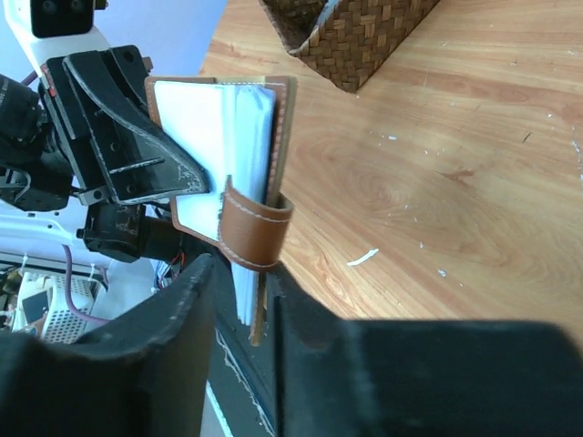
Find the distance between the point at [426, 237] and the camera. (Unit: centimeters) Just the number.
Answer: 30.0
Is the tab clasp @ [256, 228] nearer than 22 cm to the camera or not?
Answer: Yes.
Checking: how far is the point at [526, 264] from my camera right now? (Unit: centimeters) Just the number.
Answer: 24.7
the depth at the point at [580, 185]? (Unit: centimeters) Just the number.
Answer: 23.7
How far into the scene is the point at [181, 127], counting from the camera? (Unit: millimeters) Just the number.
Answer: 221
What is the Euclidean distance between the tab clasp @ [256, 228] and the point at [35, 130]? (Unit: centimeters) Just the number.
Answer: 25.5
